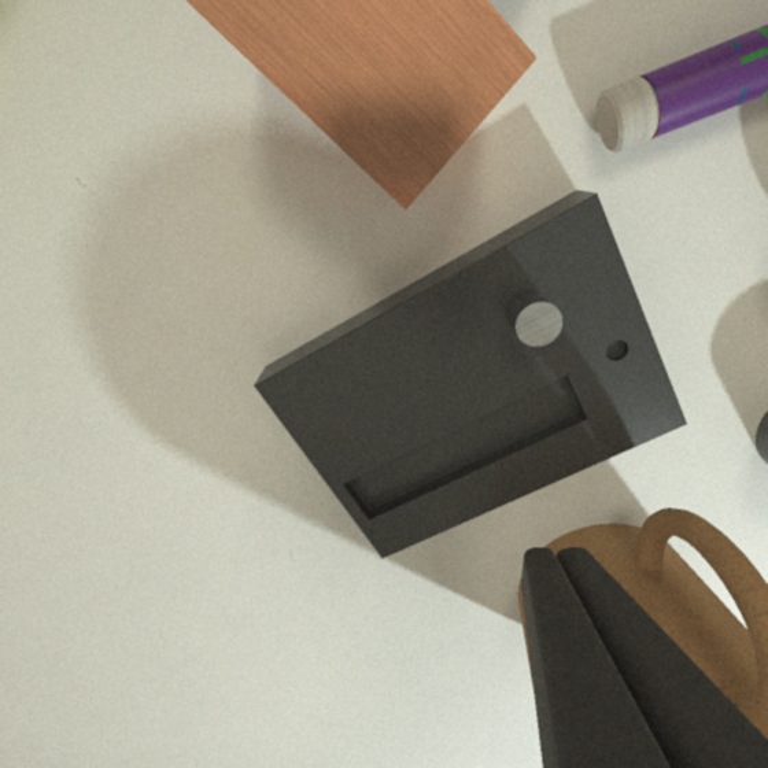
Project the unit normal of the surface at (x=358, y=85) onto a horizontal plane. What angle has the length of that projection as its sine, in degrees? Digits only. 0
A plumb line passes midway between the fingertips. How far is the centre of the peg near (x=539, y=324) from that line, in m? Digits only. 0.033
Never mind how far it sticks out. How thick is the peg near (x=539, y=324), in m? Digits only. 0.014
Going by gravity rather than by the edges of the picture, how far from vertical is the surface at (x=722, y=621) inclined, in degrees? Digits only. 5
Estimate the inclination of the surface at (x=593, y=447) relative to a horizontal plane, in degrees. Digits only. 0
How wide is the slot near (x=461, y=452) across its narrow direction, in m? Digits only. 0.020
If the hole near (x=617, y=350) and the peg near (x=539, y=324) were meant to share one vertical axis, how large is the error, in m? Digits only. 0.035
